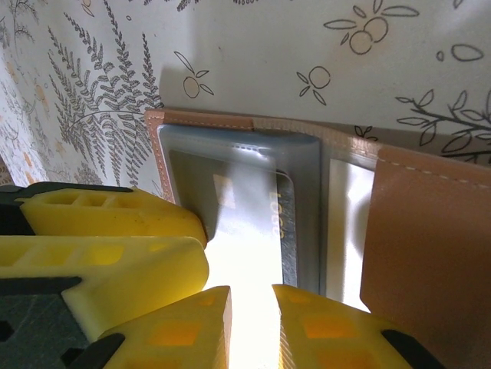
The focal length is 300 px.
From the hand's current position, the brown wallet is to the right.
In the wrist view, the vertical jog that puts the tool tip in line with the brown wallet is twenty-five millimetres up.
